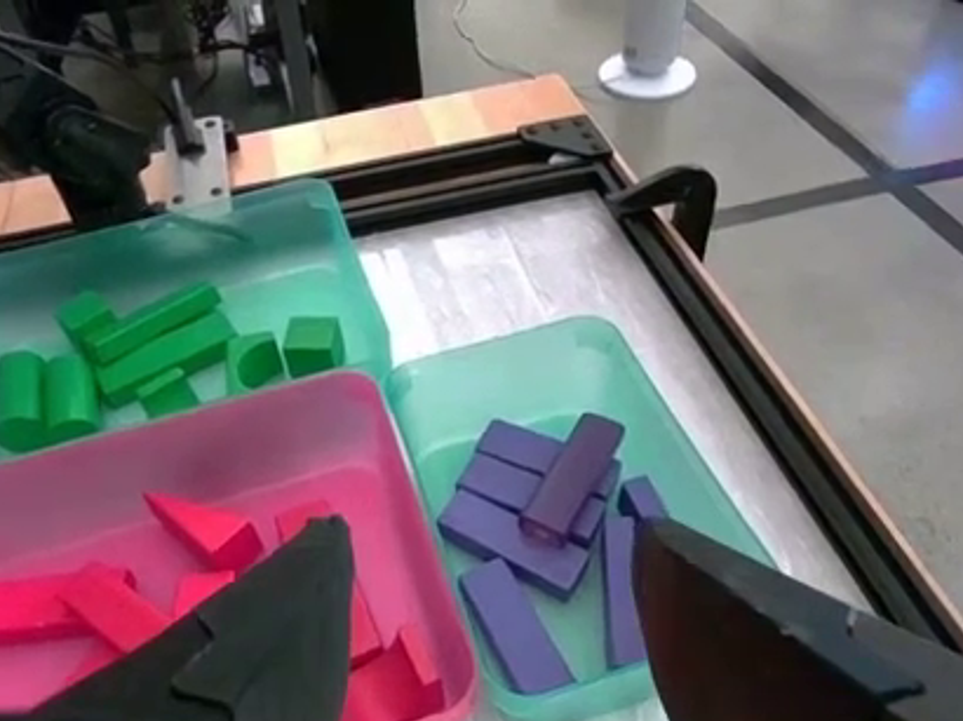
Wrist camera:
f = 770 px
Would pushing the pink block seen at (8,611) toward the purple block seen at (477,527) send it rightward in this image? Yes
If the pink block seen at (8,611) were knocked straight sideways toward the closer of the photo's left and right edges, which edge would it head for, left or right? Left
